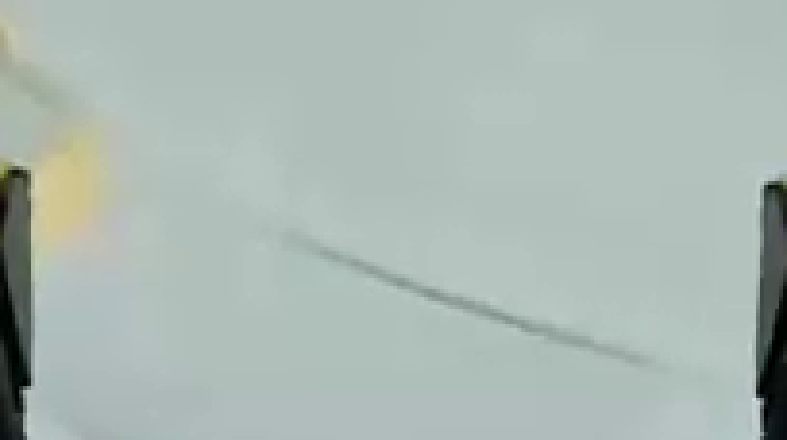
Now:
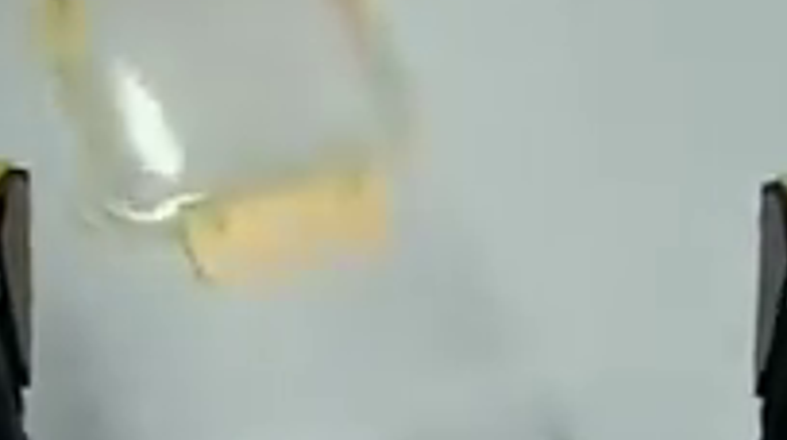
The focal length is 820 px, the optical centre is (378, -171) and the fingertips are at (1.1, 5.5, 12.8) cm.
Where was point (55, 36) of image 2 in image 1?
out of view
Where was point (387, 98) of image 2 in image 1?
[63, 109]
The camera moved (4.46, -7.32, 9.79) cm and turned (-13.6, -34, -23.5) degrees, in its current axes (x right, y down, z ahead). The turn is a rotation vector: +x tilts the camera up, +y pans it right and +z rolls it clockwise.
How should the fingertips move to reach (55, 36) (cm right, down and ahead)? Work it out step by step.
Same point in image 1: out of view, so can't triangulate
Estimated depth ≈ 24.8 cm
Right of the camera ≈ -10.6 cm
Down from the camera ≈ 6.8 cm
Offset = (right, down, depth) - fingertips = (-10.6, 6.8, 24.8) - (1.1, 5.5, 12.8) = (-11.7, 1.3, 12.0) cm
Between the fingers? no
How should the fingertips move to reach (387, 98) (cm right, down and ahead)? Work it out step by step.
Same point in image 1: (63, 109)
Lens distortion: noticeable, but triangulation still works here
Corrected for the turn = (63, 109) rotated by (13.6, 34, 23.5) degrees = (520, -144)
Shift in y = -144 - 98 = -242 px
Pixels from centre = -144 - (-171) = 27 px
Depth = (focal length × move down - pixels from centre × move ahead) / shift = (820 × (-7.32) - 27 × 9.79) / (-242) = (-6002.4 - 264.33) / (-242) = -6266.73 / (-242) = 25.9 cm
Right of the camera ≈ 0.3 cm
Down from the camera ≈ 8.8 cm
Offset = (right, down, depth) - fingertips = (0.3, 8.8, 25.9) - (1.1, 5.5, 12.8) = (-0.8, 3.3, 13.1) cm
Between the fingers? no
